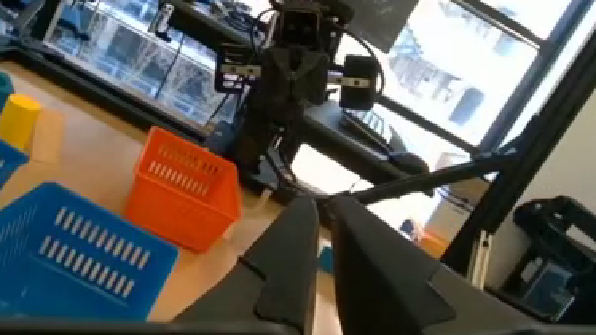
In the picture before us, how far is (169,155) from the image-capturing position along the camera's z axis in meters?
0.62

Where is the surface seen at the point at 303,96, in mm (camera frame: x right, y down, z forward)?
(6, -80, 577)

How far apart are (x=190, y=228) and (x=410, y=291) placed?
462 mm

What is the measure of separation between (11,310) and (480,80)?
362.8 centimetres

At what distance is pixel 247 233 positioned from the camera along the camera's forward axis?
0.62 metres

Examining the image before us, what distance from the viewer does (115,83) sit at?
2.651 ft

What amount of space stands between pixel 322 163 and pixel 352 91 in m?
0.58

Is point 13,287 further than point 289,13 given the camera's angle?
No

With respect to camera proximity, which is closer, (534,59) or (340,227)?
(340,227)

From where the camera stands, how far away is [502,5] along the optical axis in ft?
11.23

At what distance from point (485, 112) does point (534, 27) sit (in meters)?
0.64

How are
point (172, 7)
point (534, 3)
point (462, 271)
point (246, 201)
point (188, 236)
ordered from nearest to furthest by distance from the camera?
point (188, 236) < point (246, 201) < point (462, 271) < point (172, 7) < point (534, 3)

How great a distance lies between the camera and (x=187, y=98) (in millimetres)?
3327

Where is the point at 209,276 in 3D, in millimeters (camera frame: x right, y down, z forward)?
(-84, 103, 493)

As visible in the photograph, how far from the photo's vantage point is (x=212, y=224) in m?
0.51

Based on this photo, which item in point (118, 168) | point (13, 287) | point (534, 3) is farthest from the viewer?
point (534, 3)

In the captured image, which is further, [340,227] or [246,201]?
[246,201]

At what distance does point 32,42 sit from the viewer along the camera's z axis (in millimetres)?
781

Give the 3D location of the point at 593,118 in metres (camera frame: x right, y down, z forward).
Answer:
(1.658, -0.276, 2.938)

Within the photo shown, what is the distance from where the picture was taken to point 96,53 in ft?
10.88

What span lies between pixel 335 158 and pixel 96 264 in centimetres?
80.6

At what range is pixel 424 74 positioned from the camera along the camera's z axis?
11.790 ft

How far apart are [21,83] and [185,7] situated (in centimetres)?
60.5
